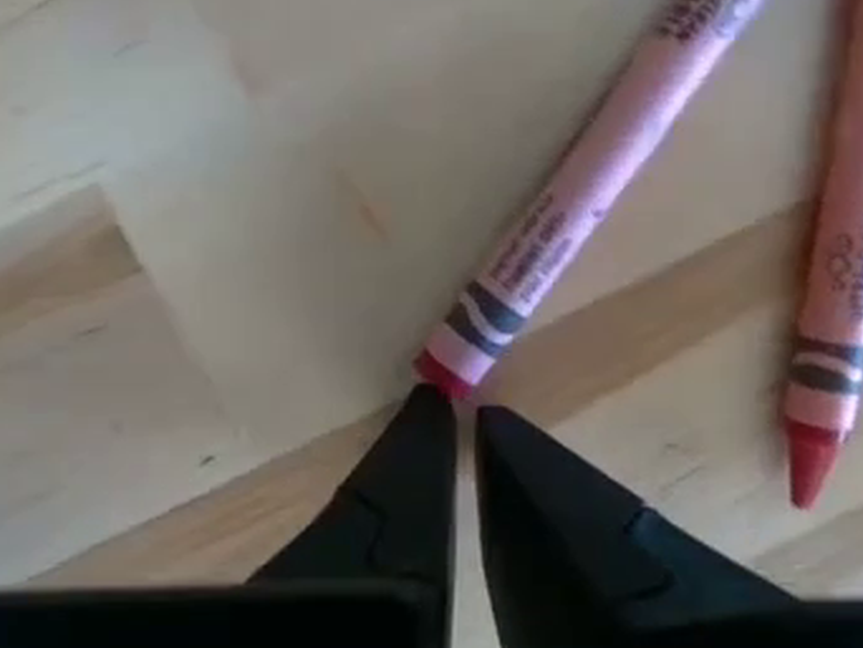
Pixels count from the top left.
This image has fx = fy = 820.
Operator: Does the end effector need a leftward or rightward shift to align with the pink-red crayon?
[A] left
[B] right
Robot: [B]
